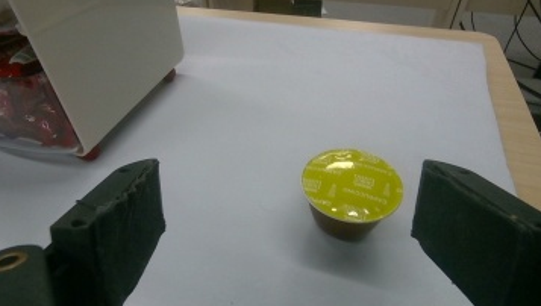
The camera sees the spot at pixel column 35, row 79 at a depth of 183 mm.
Measured in 3D, the distance from the yellow-green foil lid @ column 352, row 193 to the spot at pixel column 282, row 91 is 168 mm.
As far as I can tell, the yellow-green foil lid @ column 352, row 193 is 169 mm from the camera.
